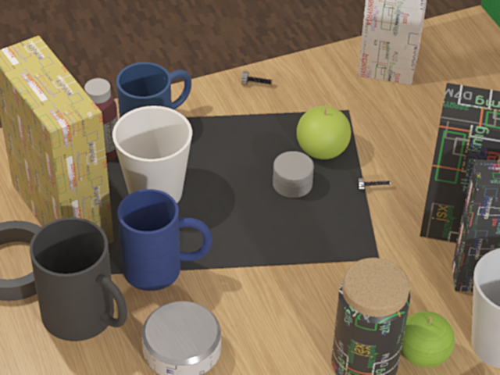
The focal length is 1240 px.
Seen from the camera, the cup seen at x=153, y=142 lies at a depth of one hundred fifty centimetres.
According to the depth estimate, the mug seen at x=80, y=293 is one hundred thirty centimetres from the camera.
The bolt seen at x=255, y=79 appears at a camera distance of one hundred sixty-four centimetres.
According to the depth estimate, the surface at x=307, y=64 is one hundred sixty-eight centimetres from the camera.
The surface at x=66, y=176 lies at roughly one hundred thirty-three centimetres from the camera.
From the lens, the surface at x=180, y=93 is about one hundred sixty-three centimetres away.
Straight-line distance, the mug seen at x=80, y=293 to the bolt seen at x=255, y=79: forty-six centimetres.
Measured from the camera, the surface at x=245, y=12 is three hundred twelve centimetres away.
